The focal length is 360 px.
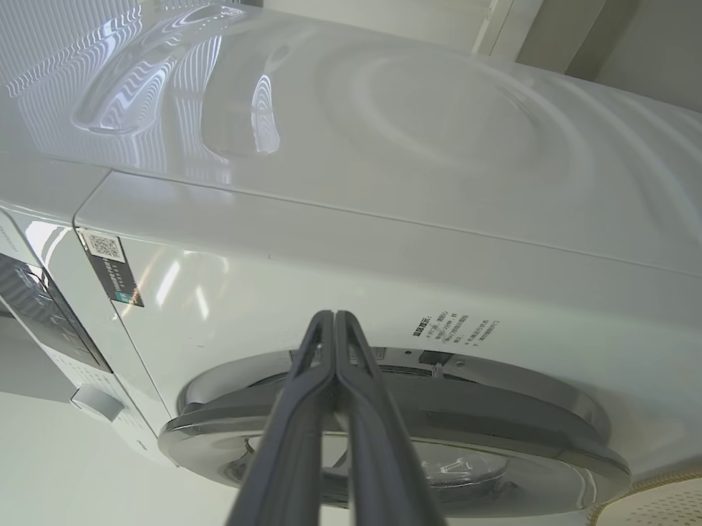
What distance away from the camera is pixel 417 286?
21.7 cm

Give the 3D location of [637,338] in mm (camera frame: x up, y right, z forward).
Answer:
(-48, 182, 239)

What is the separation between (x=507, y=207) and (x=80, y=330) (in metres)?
0.362

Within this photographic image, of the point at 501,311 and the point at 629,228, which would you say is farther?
the point at 629,228

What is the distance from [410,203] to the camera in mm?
271

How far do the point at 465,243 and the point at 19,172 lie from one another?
0.998 ft

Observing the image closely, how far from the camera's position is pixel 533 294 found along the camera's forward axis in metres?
0.230

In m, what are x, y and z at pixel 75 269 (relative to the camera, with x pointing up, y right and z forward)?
(-0.005, -0.186, 0.226)

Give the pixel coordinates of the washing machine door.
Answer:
[478, 424]

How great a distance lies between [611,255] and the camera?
0.276m

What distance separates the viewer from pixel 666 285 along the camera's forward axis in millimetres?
264

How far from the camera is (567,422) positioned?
271 millimetres

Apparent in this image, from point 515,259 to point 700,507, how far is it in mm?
419

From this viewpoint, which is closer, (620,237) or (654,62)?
(620,237)

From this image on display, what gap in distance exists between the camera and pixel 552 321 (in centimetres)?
23.3

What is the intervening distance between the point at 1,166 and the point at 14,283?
0.088 meters

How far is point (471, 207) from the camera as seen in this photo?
0.282 m
